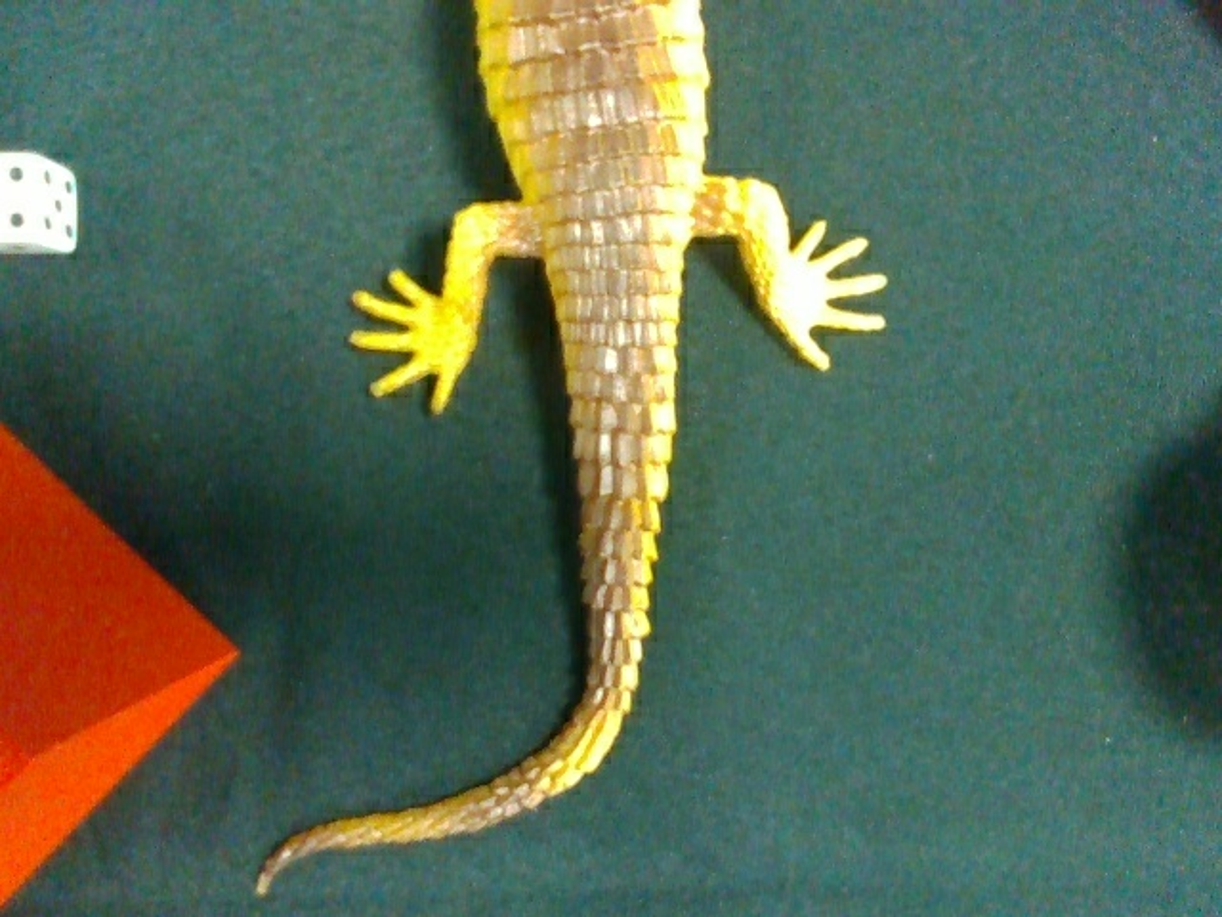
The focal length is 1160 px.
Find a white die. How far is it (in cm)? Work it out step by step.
Pixel: (35, 201)
Edge pixels: (39, 153), (39, 253)
Size in pixels = 253 - 153 = 100 px
True size ~ 1.8 cm
Distance = focal length * true size / size in pixels = 1160 * 1.8 / 100 = 20.9 cm
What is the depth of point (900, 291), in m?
0.230
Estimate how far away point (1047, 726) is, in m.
0.231
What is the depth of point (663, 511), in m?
0.231
